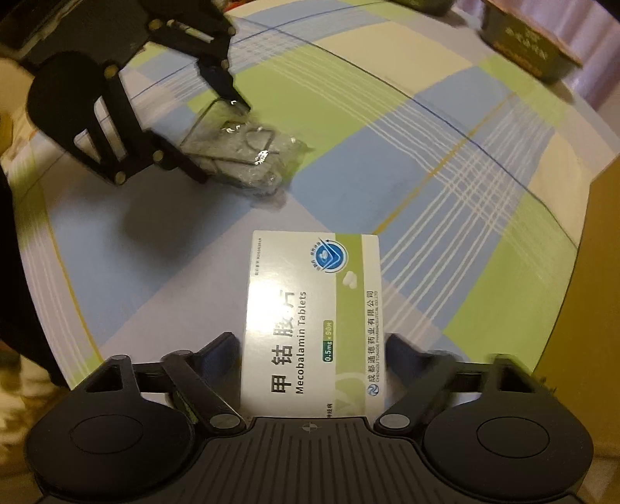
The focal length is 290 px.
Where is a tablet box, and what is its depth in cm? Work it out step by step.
Location: (310, 314)
Edges: (245, 323), (383, 327)
Apparent size = sqrt((383 - 245)**2 + (327 - 323)**2) = 138 px
Real size ~ 6.3 cm
Depth = focal length * real size / apparent size = 290 * 6.3 / 138 = 13.2 cm
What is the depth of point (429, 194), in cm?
18.9
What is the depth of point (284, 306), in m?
0.132
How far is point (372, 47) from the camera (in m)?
0.261
